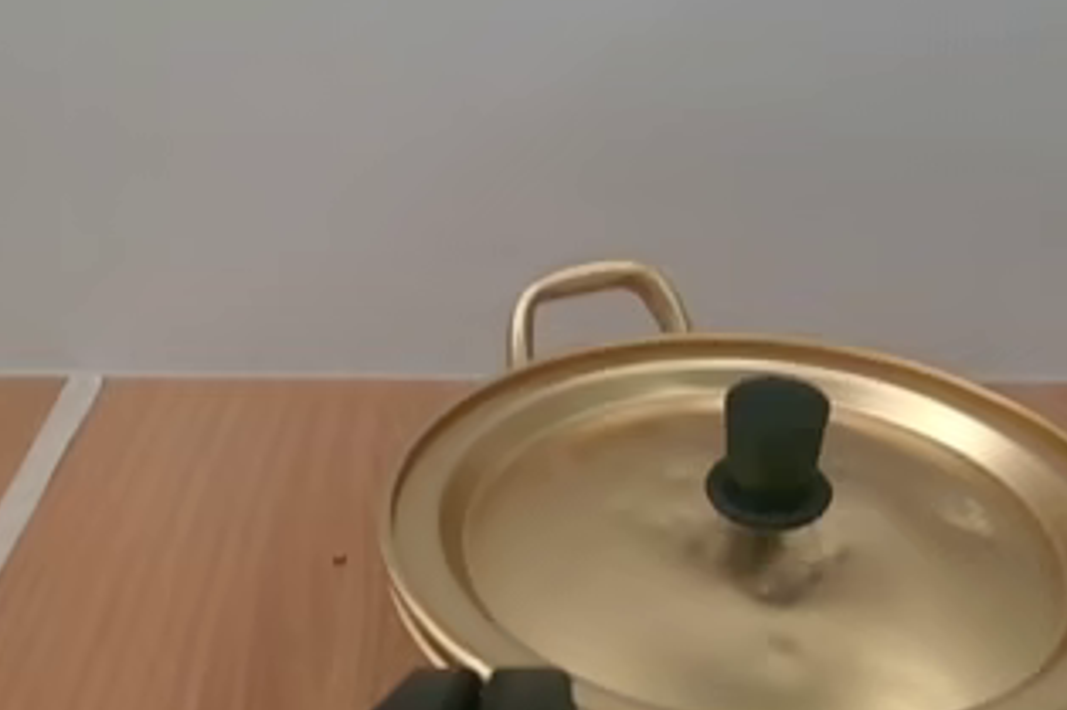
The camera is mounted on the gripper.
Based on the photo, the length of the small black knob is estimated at 0.035 metres.
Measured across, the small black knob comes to 0.021 metres.
